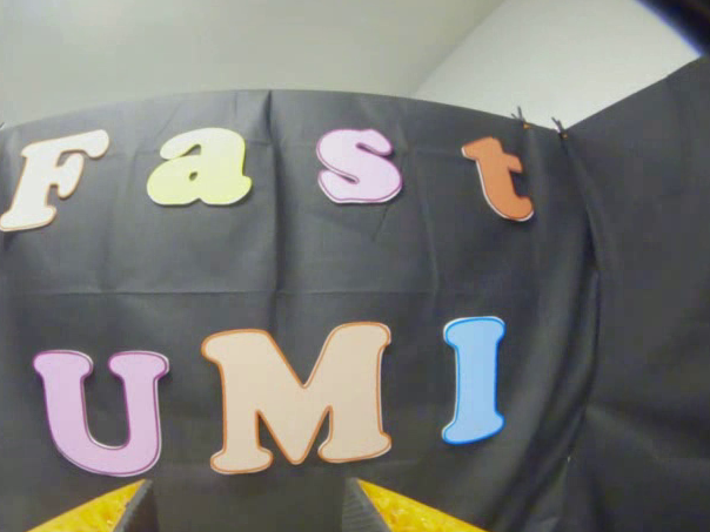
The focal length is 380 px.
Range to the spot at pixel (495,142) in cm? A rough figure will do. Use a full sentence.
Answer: In camera coordinates, the spot at pixel (495,142) has a depth of 110cm.
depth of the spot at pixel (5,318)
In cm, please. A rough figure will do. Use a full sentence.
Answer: The distance from the camera to the spot at pixel (5,318) is 56cm.
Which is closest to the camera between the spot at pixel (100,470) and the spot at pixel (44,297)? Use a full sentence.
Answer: Of the spot at pixel (44,297) and the spot at pixel (100,470), the one nearer the lens is the spot at pixel (100,470).
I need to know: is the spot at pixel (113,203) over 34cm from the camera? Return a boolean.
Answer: True
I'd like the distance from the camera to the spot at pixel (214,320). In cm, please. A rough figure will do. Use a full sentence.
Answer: The z-distance from the camera to the spot at pixel (214,320) is 68cm.
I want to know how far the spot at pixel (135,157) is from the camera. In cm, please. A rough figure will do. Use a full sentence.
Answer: The spot at pixel (135,157) is at a depth of 78cm.
